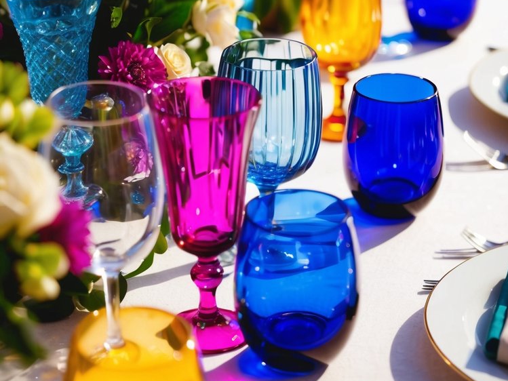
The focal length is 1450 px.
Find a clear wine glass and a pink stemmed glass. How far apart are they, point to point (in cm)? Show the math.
Clear wine glass: at (113, 187), depth ≈ 85.8 cm
Pink stemmed glass: at (205, 184), depth ≈ 91.3 cm
Difference across the image ≈ 5.2 cm
Depth difference = 91.3 - 85.8 = 5.5 cm
Distance = √(difference across the image² + depth difference²) = √(5.2² + 5.5²) = 7.6 cm
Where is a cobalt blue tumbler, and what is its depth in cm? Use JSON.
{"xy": [393, 143], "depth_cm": 105.8}
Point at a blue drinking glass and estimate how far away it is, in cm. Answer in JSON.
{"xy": [296, 278], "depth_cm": 90.5}
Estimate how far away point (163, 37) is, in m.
1.122
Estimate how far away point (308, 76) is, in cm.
101.3
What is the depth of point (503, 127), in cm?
124.0
